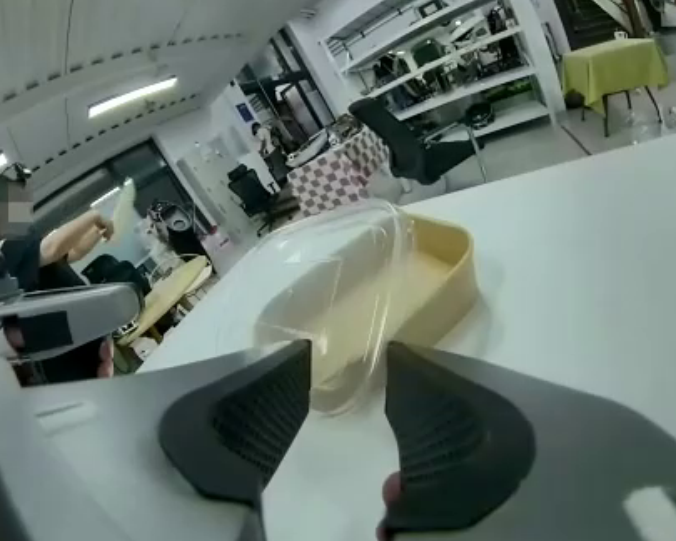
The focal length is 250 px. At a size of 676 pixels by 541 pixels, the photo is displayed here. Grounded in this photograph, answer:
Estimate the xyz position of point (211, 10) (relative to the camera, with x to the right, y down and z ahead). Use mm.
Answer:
(-1611, -3002, 1881)

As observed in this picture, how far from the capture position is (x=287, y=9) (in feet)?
7.90

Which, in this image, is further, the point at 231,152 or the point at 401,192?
the point at 231,152

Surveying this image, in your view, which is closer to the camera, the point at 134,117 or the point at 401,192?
the point at 401,192

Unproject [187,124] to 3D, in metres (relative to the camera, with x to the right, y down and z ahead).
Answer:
(-3.104, -2.821, 4.157)

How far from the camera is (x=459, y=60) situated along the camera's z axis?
1.79 metres

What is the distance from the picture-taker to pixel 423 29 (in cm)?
180.3

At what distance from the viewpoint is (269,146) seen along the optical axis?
4.81 meters

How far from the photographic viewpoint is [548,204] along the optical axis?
195 mm

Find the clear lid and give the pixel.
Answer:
(321, 283)

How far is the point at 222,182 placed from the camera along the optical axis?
439.0 centimetres

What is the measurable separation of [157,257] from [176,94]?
9.791ft

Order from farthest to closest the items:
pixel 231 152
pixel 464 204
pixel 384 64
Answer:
pixel 231 152 → pixel 384 64 → pixel 464 204

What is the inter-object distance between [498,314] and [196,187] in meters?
5.23

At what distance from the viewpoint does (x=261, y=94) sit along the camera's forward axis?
4.72 meters

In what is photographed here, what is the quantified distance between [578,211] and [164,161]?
579.9cm

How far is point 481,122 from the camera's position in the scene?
2.20 metres

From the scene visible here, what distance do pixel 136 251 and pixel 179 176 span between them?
1.65m
